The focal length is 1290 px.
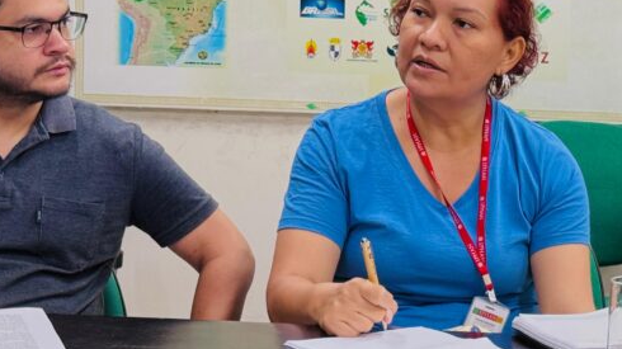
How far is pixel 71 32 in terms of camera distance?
258 centimetres

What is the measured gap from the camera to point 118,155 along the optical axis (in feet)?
8.16

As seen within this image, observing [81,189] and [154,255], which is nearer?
[81,189]

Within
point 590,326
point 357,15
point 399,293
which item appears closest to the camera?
point 590,326

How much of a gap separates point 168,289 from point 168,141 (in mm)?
442

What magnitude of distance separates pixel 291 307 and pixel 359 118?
42 centimetres

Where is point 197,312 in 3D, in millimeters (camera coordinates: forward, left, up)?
(2504, 216, -266)

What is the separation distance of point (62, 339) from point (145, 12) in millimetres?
1915

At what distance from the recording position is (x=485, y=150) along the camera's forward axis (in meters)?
2.36

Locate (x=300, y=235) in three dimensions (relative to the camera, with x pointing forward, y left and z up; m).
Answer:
(2.25, 0.02, -0.11)

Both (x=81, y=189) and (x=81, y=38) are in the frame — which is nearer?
(x=81, y=189)

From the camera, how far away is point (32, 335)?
1.88 meters

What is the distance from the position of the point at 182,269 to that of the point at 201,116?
0.46 meters

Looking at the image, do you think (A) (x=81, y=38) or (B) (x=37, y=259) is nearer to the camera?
(B) (x=37, y=259)

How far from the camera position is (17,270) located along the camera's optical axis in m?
2.42

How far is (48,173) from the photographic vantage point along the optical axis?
7.99ft

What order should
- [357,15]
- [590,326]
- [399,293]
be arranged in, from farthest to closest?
[357,15]
[399,293]
[590,326]

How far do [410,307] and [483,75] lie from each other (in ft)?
1.48

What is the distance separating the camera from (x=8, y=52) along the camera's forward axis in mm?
2477

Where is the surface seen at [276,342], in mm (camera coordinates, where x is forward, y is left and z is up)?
(1905, 51, -246)

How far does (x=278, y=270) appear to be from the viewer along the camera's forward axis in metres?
2.22

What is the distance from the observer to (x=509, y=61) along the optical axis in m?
2.43

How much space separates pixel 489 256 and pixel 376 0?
1.48 m
